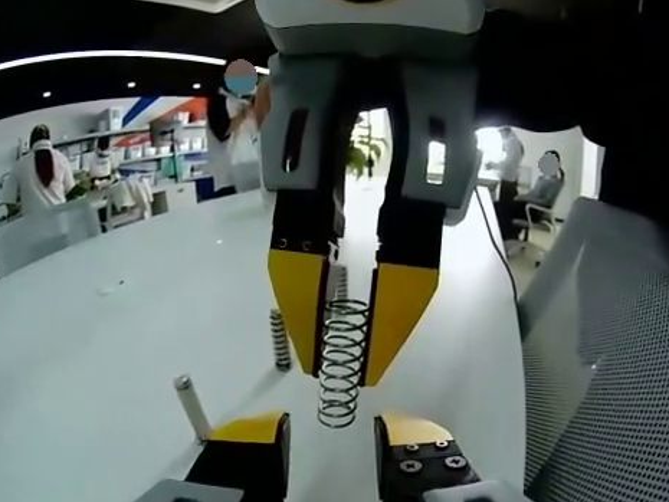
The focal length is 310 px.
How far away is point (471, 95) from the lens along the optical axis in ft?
0.316

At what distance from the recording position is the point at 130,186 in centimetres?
208.1

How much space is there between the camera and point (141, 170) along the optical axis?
3302mm

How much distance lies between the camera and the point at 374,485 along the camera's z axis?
0.466 feet

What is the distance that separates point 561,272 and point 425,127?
0.295m

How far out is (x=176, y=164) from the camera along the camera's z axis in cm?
324.9

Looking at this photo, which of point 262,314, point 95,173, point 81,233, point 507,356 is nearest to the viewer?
point 507,356

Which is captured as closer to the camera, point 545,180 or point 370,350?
point 370,350

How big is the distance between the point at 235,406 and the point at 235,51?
4.582m

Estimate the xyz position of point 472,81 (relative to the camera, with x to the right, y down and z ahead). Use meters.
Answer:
(0.054, -0.067, 0.096)

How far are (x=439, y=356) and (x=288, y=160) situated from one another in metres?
0.242

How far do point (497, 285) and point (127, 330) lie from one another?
52.2cm

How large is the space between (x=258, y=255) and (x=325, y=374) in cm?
48.4

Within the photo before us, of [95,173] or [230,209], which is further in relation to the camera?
[95,173]

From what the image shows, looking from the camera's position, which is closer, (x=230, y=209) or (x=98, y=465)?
(x=98, y=465)

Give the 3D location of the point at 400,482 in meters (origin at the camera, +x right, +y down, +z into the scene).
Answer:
(0.018, 0.058, 0.060)

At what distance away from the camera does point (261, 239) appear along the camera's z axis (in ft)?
2.179

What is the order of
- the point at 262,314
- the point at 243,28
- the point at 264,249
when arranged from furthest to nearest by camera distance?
the point at 243,28, the point at 264,249, the point at 262,314

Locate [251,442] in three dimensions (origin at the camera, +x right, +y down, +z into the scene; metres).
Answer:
(-0.026, 0.060, 0.080)

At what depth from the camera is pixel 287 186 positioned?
0.103 m

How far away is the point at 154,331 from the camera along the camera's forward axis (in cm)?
30.3

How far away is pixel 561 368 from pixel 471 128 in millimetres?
235

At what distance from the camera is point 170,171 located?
327.9 centimetres
